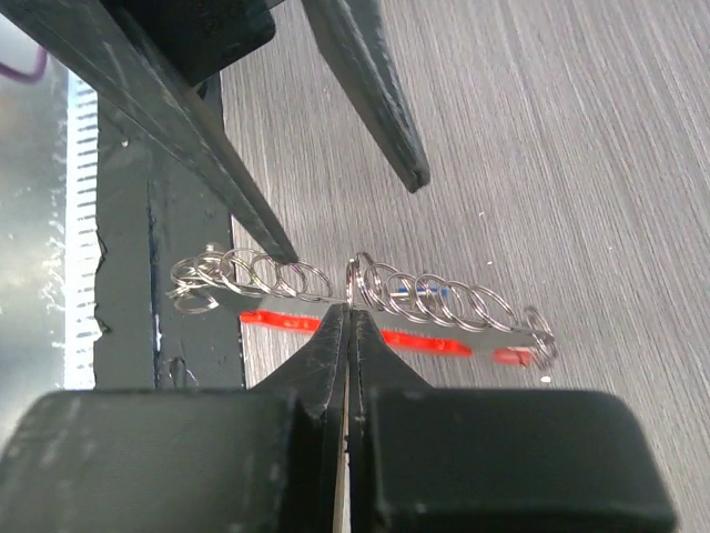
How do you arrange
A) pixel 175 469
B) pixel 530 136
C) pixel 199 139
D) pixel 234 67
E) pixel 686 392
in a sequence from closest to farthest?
pixel 175 469 → pixel 199 139 → pixel 686 392 → pixel 530 136 → pixel 234 67

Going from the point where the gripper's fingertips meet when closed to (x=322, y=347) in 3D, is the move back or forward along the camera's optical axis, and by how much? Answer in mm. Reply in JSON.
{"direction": "back", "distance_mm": 45}

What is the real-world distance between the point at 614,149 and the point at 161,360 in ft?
1.12

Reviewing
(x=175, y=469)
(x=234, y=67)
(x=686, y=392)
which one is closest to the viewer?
(x=175, y=469)

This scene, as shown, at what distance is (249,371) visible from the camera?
0.940 feet

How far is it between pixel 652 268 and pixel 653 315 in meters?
0.03

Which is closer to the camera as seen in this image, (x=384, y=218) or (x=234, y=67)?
(x=384, y=218)

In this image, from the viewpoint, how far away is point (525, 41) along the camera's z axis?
1.052ft

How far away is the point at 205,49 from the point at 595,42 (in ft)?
0.97

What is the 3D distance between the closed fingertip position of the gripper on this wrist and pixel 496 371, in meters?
0.16

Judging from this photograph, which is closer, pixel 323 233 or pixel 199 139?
pixel 199 139

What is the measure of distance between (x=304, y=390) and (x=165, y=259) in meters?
0.27

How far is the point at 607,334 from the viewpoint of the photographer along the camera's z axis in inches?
10.60

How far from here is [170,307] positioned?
30.2 centimetres

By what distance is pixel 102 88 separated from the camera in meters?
0.10

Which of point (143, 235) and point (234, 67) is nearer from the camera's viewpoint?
point (143, 235)

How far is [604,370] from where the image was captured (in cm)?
26.5

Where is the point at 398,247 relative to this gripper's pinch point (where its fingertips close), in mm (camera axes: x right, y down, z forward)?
(31, -31, 146)

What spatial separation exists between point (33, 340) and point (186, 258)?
124mm

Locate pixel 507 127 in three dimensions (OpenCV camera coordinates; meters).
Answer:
(0.107, -0.099, 0.307)

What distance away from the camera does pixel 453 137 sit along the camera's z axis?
1.016 feet

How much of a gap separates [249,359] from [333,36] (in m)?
0.22

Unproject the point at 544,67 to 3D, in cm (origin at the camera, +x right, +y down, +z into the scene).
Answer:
(13.7, -14.5, 31.5)

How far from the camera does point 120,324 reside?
0.30 meters

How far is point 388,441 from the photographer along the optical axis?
0.03 m

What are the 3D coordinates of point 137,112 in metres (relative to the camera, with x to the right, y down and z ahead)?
(-0.054, -0.038, 0.106)

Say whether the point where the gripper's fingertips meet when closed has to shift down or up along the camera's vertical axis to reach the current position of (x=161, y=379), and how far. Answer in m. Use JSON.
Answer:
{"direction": "down", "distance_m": 0.058}
